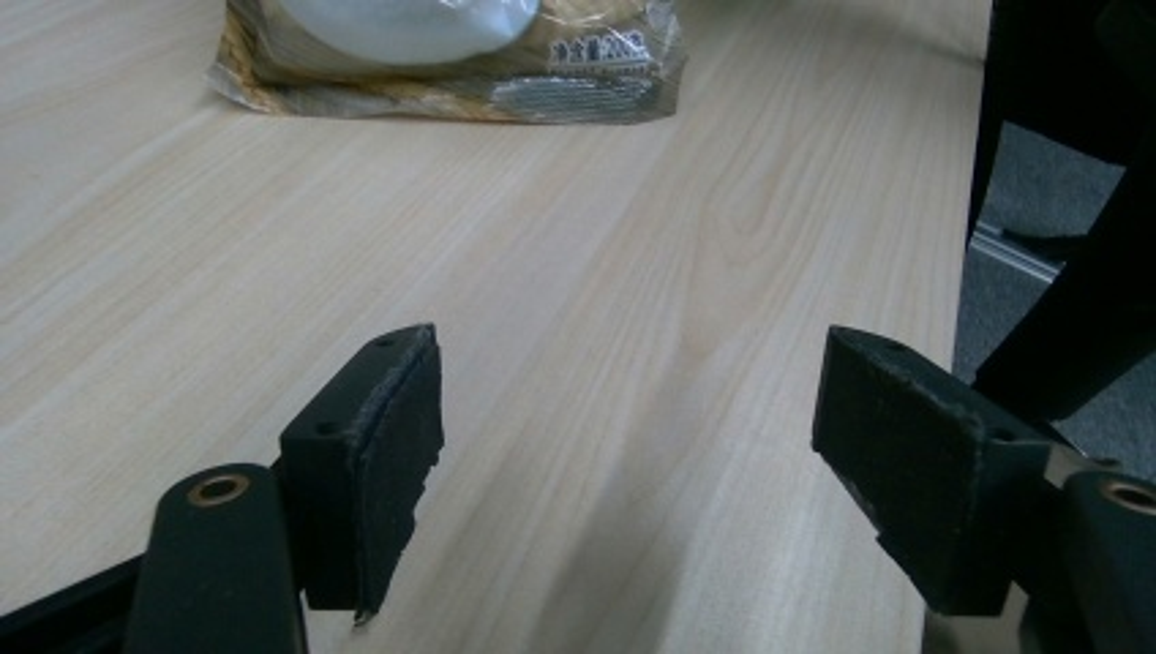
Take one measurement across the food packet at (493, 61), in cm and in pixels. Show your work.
True size: about 14.8 cm
Edges: (216, 61), (682, 61)
Apparent size = 682 - 216 = 466 px
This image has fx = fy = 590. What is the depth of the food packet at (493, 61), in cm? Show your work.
Distance = focal length * true size / apparent size = 590 * 14.8 / 466 = 18.7 cm
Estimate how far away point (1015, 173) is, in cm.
129.5
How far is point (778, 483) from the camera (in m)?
0.141
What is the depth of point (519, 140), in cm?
19.1
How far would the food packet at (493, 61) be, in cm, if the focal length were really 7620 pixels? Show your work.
Distance = focal length * true size / apparent size = 7620 * 14.8 / 466 = 242.0 cm
